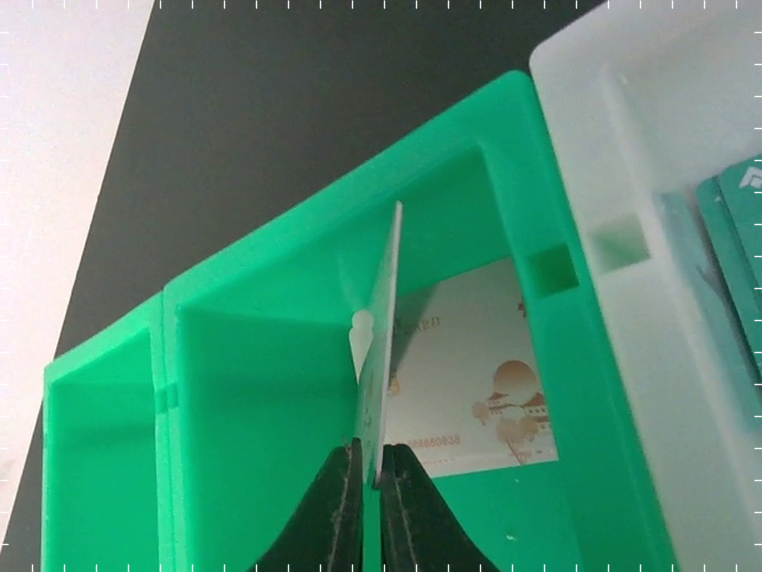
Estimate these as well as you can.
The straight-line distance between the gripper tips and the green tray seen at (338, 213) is 5.3 centimeters.
